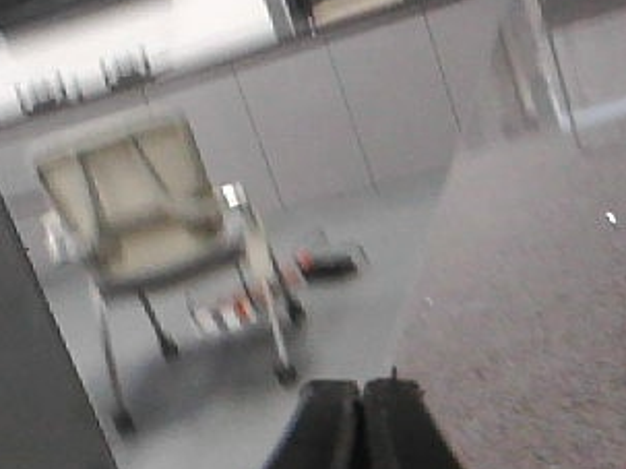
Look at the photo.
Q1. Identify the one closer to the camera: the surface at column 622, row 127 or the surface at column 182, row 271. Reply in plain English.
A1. Weighing the surface at column 622, row 127 against the surface at column 182, row 271 for camera distance, the nearer is the surface at column 622, row 127.

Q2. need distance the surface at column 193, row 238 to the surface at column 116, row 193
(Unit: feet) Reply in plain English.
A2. distance from the surface at column 193, row 238 to the surface at column 116, row 193 is roughly 0.8 feet

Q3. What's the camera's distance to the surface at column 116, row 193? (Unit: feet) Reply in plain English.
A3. Along the camera's viewing axis, the surface at column 116, row 193 is 9.0 feet out.

